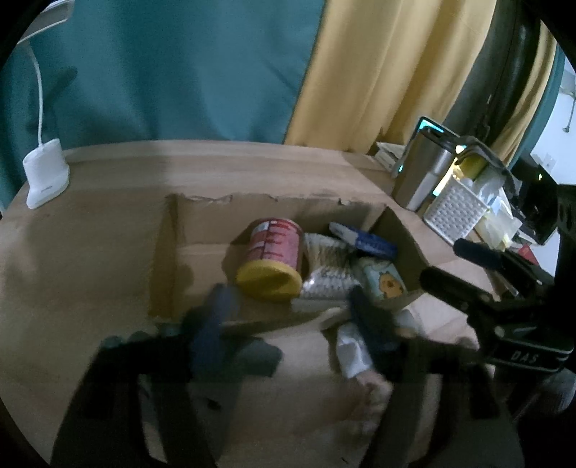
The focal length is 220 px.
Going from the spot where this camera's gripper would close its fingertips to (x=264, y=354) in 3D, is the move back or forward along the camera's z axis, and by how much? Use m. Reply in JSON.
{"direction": "forward", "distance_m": 0.023}

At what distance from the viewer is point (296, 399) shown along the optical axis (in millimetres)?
152

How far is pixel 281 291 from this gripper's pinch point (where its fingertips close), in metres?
0.063

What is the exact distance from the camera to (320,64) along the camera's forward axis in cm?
32.6

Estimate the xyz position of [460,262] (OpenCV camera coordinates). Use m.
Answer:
(0.335, 0.058, 0.327)

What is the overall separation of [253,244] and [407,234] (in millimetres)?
173

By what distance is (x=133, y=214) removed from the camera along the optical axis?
242mm

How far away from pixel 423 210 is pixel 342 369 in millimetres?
383

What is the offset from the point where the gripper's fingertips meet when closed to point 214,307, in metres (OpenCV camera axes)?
(-0.034, 0.000, -0.034)

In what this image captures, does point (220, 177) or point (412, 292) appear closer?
point (412, 292)

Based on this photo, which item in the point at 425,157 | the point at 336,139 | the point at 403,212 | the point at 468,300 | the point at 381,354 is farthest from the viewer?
the point at 336,139

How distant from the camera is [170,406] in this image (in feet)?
0.143

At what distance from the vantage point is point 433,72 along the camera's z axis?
34.8 cm

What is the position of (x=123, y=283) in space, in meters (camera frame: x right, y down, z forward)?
(-0.169, 0.053, 0.180)

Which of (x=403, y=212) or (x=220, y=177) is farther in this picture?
(x=403, y=212)

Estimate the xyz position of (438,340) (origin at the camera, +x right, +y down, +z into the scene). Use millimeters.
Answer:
(197, 140, 213)

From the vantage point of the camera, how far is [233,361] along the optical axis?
13.9 centimetres

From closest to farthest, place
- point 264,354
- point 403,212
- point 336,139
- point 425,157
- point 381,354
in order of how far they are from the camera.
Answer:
point 381,354 → point 264,354 → point 425,157 → point 403,212 → point 336,139

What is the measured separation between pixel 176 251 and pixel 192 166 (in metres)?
0.188

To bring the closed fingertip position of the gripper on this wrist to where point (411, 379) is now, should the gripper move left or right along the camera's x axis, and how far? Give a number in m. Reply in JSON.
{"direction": "right", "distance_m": 0.042}

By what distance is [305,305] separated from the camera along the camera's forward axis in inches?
7.94

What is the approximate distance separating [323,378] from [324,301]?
7.6cm

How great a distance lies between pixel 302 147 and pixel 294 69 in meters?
0.188

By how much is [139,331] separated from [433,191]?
1.651 ft

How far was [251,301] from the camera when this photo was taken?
204mm

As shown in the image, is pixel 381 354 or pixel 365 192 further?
pixel 365 192

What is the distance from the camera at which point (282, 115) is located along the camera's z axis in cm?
41.7
